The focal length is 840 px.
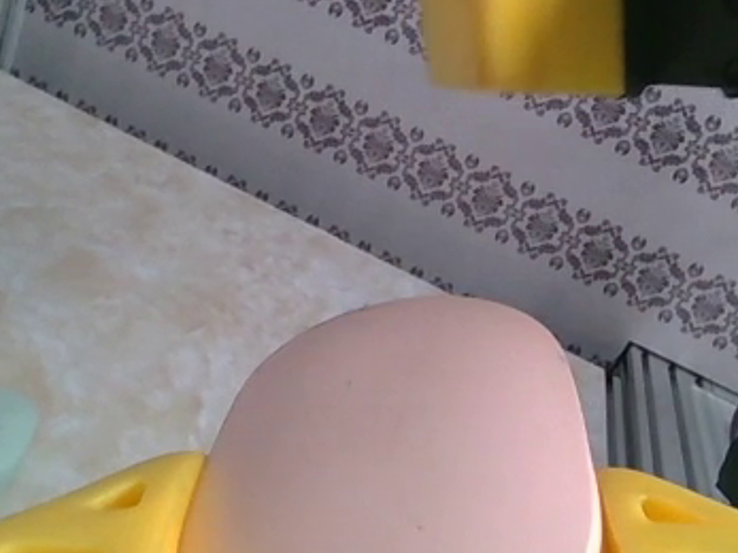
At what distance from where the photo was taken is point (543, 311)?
0.85 m

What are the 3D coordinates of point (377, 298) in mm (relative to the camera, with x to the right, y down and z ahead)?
(8, 18, 724)

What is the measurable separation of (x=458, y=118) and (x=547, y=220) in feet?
0.43

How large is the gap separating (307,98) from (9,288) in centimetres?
36.4

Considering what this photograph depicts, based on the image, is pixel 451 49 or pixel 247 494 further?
pixel 451 49

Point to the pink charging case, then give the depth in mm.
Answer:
(396, 479), 77 mm

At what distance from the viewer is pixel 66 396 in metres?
0.50

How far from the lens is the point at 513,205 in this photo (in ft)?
2.65

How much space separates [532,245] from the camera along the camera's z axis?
82.1 centimetres

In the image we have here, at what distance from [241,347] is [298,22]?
1.146ft

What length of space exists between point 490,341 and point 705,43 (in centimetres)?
10.4

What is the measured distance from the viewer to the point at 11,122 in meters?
0.73

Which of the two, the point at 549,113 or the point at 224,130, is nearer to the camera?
the point at 549,113

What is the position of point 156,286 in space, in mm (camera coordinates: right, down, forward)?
(-154, 6, 617)

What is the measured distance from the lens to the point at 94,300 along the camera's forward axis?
57.8 cm

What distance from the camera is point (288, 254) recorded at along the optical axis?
72.8 centimetres

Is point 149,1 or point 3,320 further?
point 149,1

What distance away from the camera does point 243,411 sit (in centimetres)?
9.3
